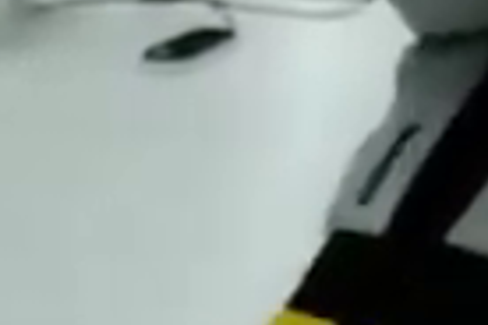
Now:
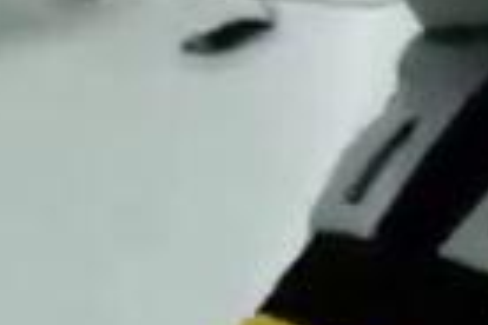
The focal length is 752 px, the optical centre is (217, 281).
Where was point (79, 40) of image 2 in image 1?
[39, 51]
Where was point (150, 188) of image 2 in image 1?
[123, 185]
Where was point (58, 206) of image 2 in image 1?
[30, 203]
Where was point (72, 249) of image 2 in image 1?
[47, 243]
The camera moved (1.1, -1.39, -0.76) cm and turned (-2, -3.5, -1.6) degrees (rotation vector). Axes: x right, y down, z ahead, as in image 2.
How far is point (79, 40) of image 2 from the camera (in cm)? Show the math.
Match in image 1: (39, 51)
Lens distortion: too large to triangulate
Depth ≈ 63.6 cm
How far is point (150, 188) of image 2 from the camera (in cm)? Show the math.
Match in image 1: (123, 185)
Lens distortion: small
Corrected for the turn = (123, 185) rotated by (2, 3.5, 1.6) degrees = (172, 157)
Disparity in y = 157 - 188 = -31 px
Pixels from centre = 157 - 281 = -124 px
Depth = (focal length * move down - pixels from centre * move ahead) / disparity = (752 * (-1.39) - (-124) * (-0.76)) / (-31) = (-1045.28 - 94.24) / (-31) = -1139.52 / (-31) = 36.8 cm
